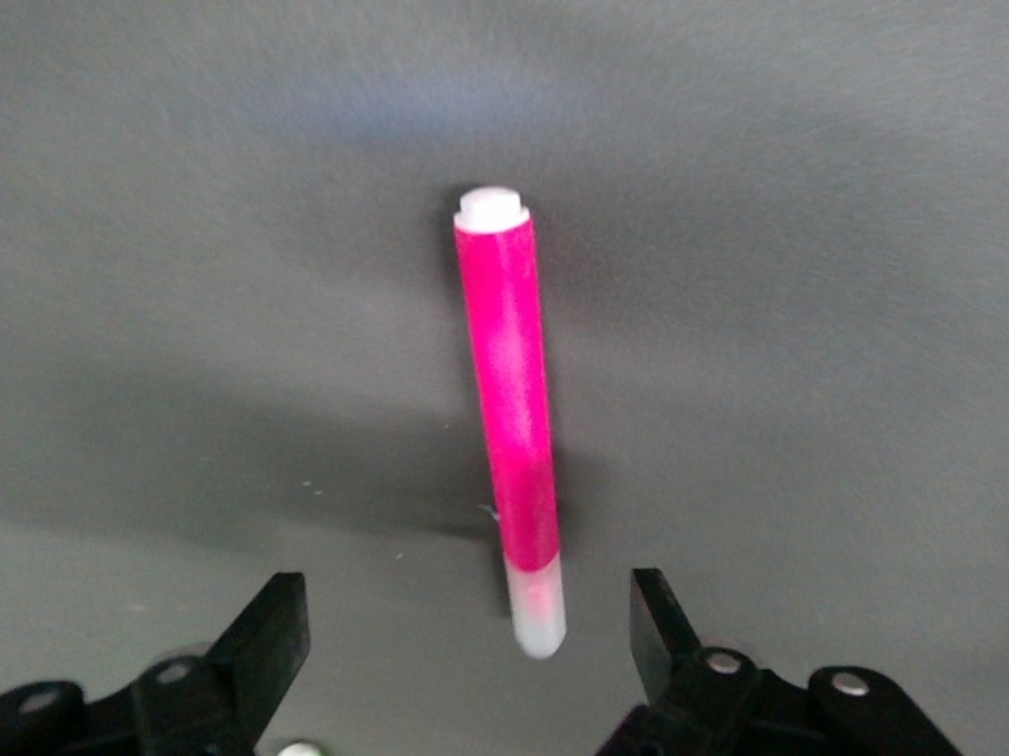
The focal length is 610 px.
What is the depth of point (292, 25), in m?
0.11
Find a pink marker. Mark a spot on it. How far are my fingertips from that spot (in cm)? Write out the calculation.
Where the fingertips would meet: pixel (471, 615), depth ≈ 16.4 cm
Pink marker: pixel (513, 410), depth ≈ 14.5 cm
Forward = object depth − fingertip depth = 14.5 − 16.4 = -1.9 cm
Right of the fingertips ≈ 1.1 cm
Down from the fingertips ≈ -5.6 cm
Straight-line distance = √(forward² + right² + down²) = √((-1.9)² + 1.1² + (-5.6)²) = 6.0 cm
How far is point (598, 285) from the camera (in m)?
0.14
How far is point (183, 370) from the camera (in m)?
0.15
